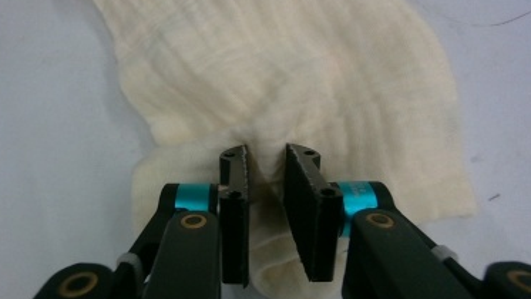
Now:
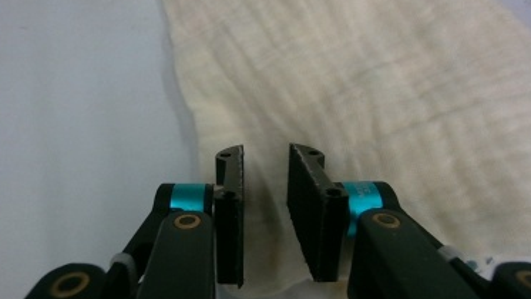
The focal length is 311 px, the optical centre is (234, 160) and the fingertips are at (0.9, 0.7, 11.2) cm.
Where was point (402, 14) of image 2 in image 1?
[324, 15]
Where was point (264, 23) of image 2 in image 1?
[197, 26]
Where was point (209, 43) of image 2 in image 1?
[147, 52]
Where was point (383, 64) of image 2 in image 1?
[310, 63]
